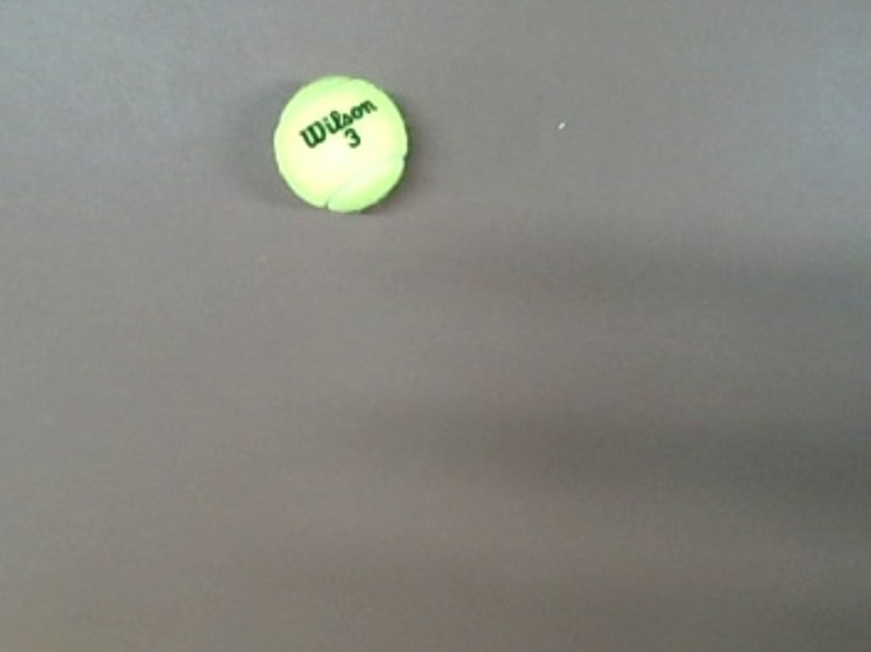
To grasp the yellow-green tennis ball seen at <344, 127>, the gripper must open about 2.6 inches.
